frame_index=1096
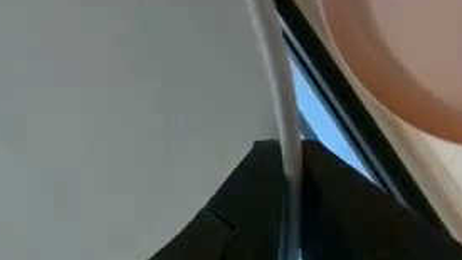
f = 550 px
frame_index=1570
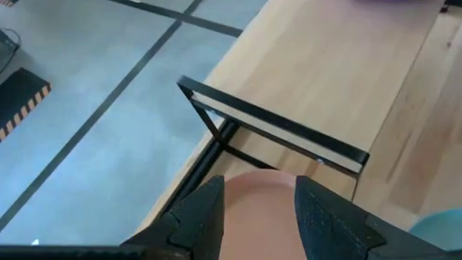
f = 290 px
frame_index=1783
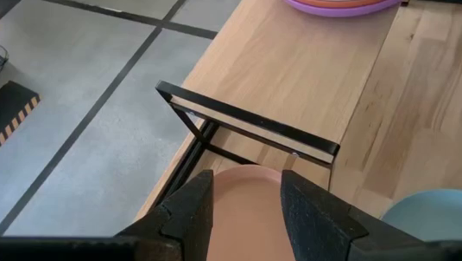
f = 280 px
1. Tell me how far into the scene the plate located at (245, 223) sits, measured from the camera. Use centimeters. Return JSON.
{"answer_cm": 39.2}
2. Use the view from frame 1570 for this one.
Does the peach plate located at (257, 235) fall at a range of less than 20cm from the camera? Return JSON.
{"answer": false}
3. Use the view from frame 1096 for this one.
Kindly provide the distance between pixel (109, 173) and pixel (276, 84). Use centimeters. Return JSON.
{"answer_cm": 6.7}
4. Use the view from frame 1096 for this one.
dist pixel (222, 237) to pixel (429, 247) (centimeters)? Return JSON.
{"answer_cm": 2.5}
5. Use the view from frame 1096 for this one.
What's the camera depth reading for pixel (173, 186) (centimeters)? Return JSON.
{"answer_cm": 13.0}
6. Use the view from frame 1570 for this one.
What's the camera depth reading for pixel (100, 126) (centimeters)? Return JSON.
{"answer_cm": 178.3}
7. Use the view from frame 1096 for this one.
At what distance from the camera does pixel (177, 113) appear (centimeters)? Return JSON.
{"answer_cm": 11.9}
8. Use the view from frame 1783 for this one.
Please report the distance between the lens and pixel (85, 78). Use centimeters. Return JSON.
{"answer_cm": 202.6}
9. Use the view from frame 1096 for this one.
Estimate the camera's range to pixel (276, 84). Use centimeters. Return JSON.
{"answer_cm": 8.9}
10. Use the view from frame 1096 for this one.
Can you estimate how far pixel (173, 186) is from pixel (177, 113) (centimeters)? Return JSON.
{"answer_cm": 2.0}
